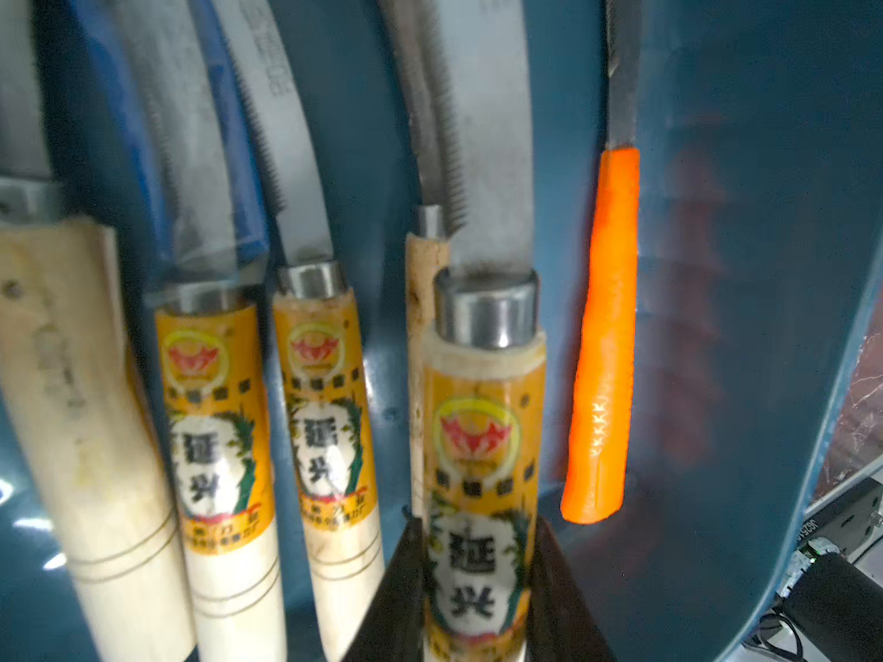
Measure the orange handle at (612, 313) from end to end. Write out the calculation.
Real size ≈ 14.6 cm
Opposite edges: (589, 523), (631, 147)
Size in the image = √((631 - 589)² + (523 - 147)²) = 378 px
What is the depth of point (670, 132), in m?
0.137
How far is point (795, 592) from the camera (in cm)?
29.8
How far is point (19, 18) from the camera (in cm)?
7.2
